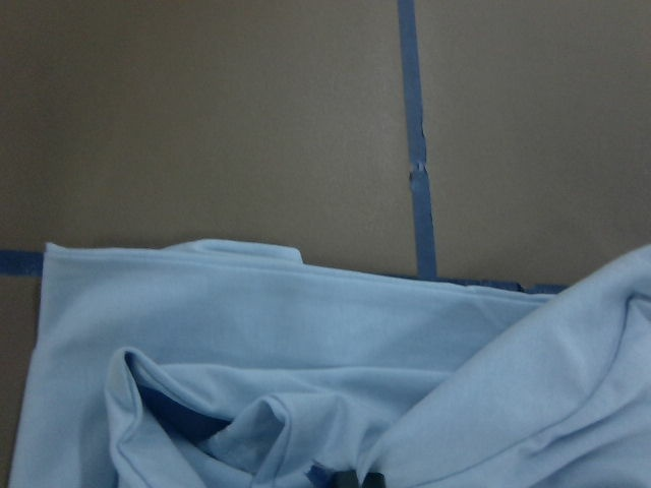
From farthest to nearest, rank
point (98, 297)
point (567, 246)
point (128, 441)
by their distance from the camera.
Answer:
1. point (567, 246)
2. point (98, 297)
3. point (128, 441)

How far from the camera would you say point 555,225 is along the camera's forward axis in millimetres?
262

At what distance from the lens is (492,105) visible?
0.278 m

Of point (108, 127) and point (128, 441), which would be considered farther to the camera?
point (108, 127)

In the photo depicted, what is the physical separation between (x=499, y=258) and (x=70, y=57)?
0.775 feet

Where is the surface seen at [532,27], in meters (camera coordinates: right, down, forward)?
(0.133, -0.141, 0.304)

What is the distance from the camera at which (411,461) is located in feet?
0.584

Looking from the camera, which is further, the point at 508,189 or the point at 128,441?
the point at 508,189

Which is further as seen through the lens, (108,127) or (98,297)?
(108,127)

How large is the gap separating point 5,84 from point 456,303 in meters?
0.233

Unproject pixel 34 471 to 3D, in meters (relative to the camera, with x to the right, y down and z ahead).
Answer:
(-0.107, 0.083, 0.173)

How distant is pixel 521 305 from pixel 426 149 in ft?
0.311

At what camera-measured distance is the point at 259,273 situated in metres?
0.208

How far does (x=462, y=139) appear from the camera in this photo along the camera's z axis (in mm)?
265

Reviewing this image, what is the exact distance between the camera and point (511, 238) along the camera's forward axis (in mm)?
253

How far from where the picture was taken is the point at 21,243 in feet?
0.648

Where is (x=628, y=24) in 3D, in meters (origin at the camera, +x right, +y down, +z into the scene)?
(0.210, -0.155, 0.327)

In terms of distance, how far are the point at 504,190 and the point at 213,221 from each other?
15.8cm

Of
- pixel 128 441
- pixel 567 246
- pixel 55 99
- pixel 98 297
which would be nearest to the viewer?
pixel 128 441

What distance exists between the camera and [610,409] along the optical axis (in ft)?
0.670

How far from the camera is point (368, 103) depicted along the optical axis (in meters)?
0.258

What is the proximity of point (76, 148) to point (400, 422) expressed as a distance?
0.602 ft

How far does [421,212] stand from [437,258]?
25mm
